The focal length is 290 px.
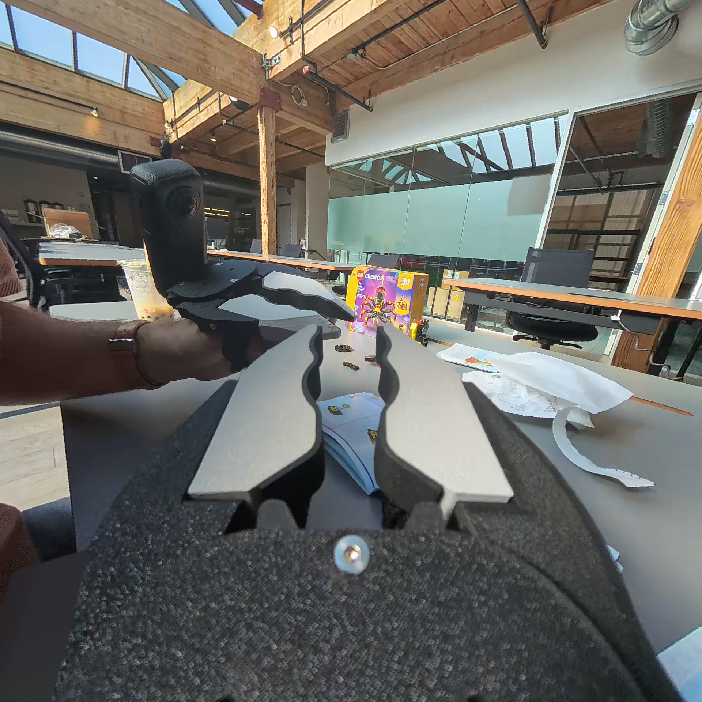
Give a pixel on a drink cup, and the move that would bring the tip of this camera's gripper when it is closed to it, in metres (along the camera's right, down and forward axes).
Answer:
[142,292], offset (-0.383, -0.097, 0.400)

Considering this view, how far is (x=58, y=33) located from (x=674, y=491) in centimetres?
808.4

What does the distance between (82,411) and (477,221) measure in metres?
4.436

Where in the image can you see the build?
(419, 330)

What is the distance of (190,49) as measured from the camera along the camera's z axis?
3581 mm

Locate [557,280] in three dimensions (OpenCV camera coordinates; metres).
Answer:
(1.625, -0.551, 2.318)

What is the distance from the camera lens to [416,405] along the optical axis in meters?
0.084

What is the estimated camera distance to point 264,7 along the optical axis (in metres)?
3.926

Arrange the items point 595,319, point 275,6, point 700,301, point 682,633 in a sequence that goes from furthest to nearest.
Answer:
1. point 275,6
2. point 700,301
3. point 595,319
4. point 682,633

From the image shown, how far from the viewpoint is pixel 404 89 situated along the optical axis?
13.648ft

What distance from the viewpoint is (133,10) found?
10.397ft

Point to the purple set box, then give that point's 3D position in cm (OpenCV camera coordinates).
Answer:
(387, 300), at (7.3, -10.1, 58.9)

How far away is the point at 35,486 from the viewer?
1.082 metres

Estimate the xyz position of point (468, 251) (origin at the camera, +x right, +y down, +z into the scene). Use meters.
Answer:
(1.613, -1.372, 4.041)

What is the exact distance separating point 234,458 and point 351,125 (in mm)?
6169

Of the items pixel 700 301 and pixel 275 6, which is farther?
pixel 275 6

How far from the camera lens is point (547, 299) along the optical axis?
5.558 ft

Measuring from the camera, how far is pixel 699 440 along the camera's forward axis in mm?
327

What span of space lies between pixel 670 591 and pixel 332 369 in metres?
0.365

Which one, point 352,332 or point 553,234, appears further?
point 553,234
